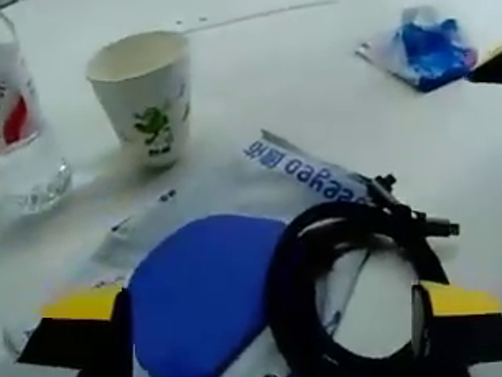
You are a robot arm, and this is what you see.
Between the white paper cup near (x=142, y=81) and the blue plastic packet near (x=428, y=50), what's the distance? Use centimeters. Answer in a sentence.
From the white paper cup near (x=142, y=81) to the blue plastic packet near (x=428, y=50) it is 31.6 cm.
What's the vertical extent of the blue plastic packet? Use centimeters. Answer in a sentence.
As it sits, the blue plastic packet is 5.1 cm tall.
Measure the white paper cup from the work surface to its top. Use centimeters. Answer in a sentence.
The white paper cup rises 8.2 cm from the work surface.
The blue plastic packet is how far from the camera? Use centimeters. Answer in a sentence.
Along the camera's viewing axis, the blue plastic packet is 35.7 cm out.
